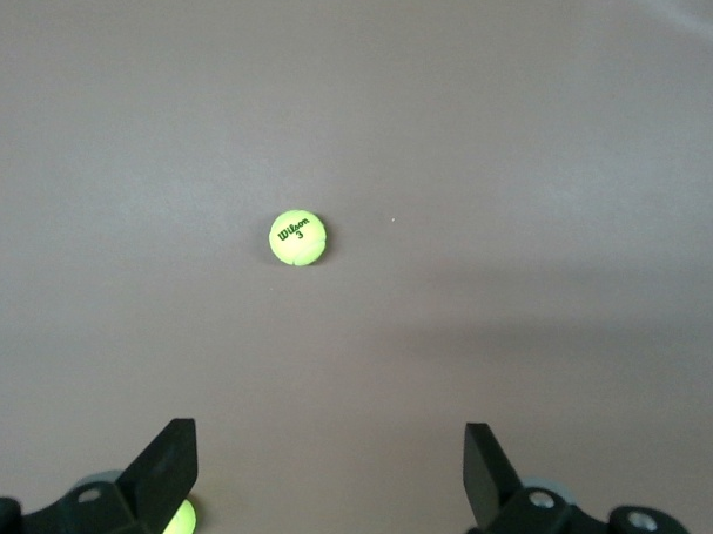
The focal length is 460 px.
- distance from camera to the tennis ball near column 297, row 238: 0.534m
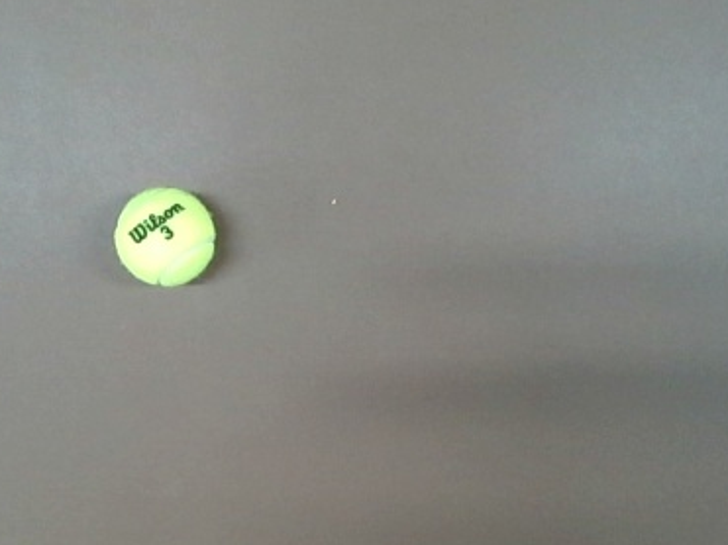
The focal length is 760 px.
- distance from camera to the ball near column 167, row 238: 0.495m
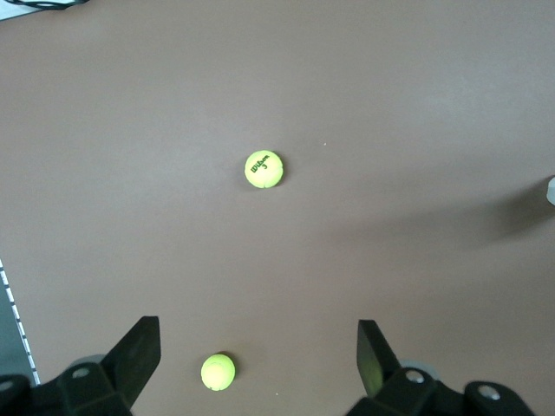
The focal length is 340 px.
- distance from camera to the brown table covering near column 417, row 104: 0.614m
